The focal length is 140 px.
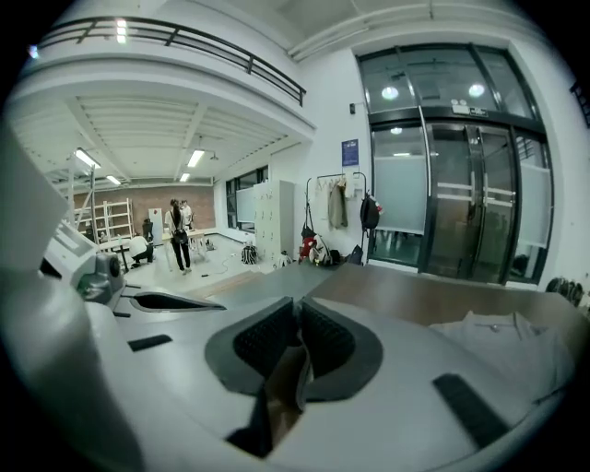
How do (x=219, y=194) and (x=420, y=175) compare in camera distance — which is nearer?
(x=420, y=175)

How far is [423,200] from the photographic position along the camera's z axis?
1.67 m

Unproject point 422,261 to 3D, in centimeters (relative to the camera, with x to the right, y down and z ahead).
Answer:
(196.6, 47.9, 172.2)

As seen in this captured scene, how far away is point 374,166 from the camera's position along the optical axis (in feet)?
6.83

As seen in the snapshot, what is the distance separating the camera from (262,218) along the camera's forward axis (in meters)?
3.01

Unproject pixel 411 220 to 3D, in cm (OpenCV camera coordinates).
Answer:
(181.2, -16.1, 184.3)

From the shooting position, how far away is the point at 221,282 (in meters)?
2.06

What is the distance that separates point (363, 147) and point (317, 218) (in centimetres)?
142.6

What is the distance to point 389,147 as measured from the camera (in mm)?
1854

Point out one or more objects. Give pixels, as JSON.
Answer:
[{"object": "shirt", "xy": [502, 336]}]

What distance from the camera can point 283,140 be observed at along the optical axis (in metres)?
2.75

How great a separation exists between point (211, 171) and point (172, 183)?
186.9 cm

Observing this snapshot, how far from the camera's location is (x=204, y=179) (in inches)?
214.12

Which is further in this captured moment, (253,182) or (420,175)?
(253,182)

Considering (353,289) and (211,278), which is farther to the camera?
(211,278)

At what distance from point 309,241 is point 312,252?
0.648ft

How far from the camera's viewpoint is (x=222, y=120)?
1825 mm

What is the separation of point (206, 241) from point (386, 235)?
5.03m
